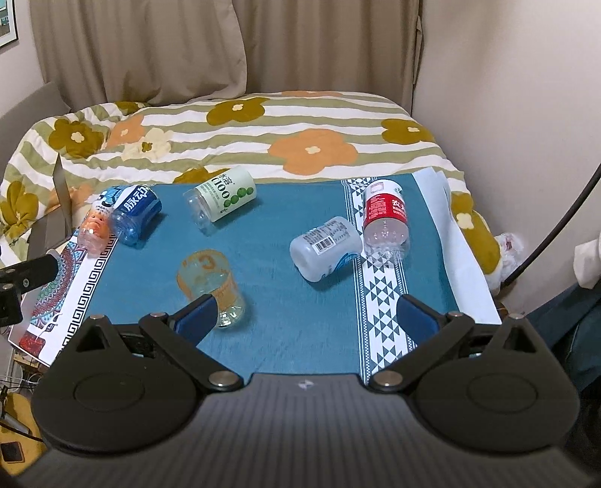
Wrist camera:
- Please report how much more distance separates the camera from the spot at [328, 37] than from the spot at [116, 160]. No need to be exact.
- It's 261 millimeters farther away.
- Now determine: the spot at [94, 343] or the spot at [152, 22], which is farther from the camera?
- I think the spot at [152, 22].
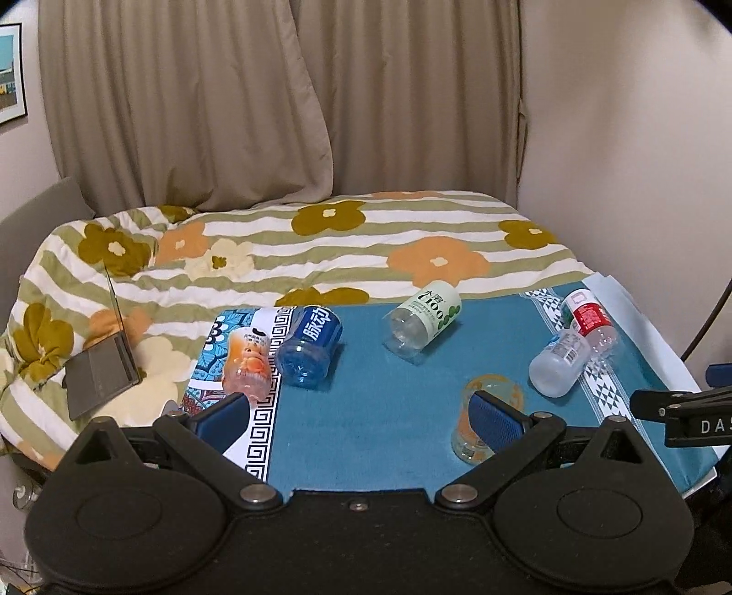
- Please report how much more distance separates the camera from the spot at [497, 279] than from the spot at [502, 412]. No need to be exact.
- It's 767 millimeters farther away.
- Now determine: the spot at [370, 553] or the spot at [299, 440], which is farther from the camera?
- I think the spot at [299, 440].
